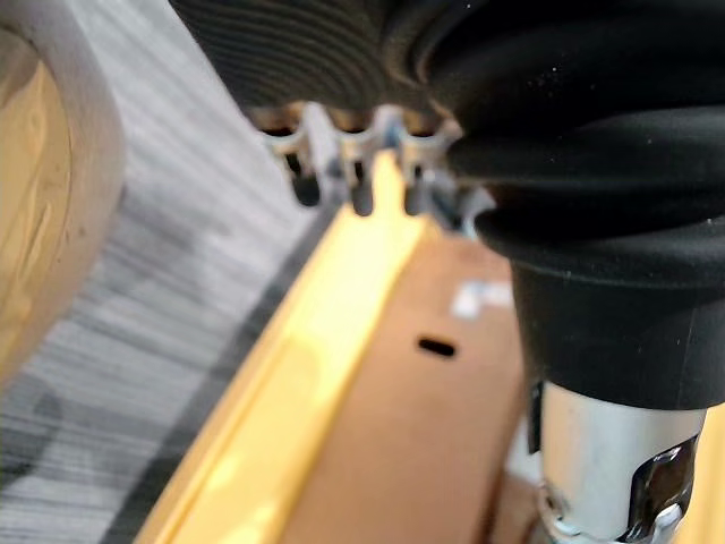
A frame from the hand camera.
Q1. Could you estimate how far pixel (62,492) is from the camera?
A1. approximately 46.9 cm

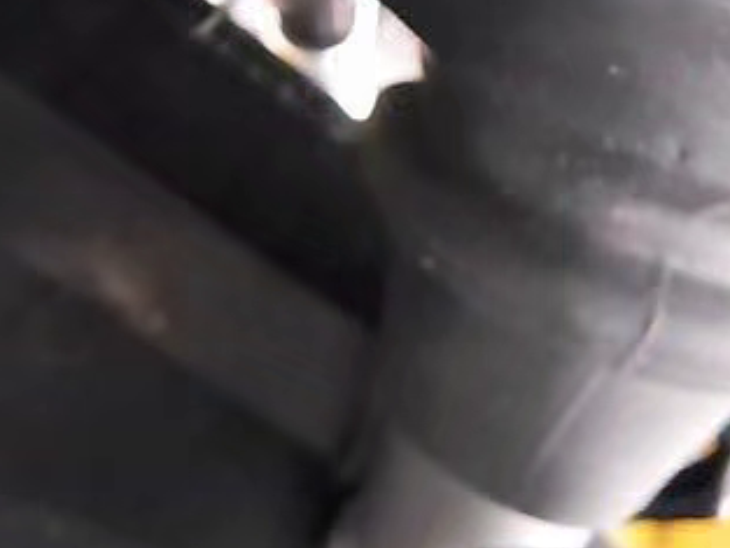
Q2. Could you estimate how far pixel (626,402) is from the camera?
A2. approximately 6.2 cm

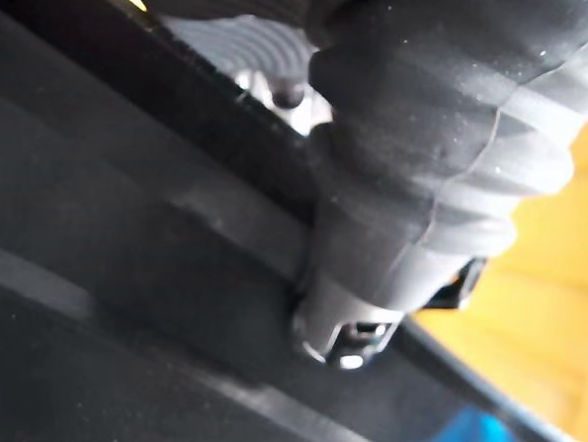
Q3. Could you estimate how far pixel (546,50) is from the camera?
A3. approximately 5.0 cm

